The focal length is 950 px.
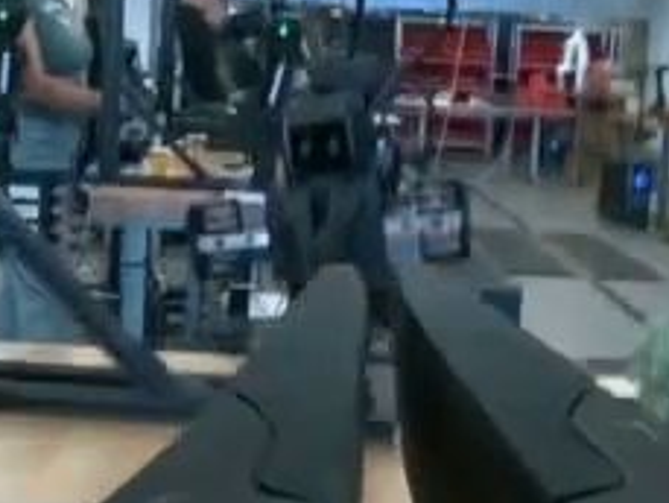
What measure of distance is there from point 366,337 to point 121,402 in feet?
2.422

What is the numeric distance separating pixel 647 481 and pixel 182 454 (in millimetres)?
30

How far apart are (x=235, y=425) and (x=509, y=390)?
0.072ft

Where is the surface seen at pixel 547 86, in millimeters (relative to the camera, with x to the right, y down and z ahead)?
(1228, -962, 5449)

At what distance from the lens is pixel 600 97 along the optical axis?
5.512 meters

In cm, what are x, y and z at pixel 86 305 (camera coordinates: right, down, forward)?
(-20.7, 4.3, 78.7)

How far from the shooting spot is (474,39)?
532.6 centimetres

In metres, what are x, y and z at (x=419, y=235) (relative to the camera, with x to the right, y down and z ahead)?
(0.056, -0.012, 0.642)

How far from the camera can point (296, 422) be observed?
0.226ft

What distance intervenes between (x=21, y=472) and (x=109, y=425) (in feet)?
0.333

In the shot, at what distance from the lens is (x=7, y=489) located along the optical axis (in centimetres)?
64.8

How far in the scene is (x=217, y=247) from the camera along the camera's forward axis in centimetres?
64.2

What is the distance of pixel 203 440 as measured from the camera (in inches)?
2.61

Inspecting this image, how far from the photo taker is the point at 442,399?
0.087m

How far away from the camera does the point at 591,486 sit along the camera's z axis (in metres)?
0.062

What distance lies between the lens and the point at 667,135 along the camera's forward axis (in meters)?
5.602
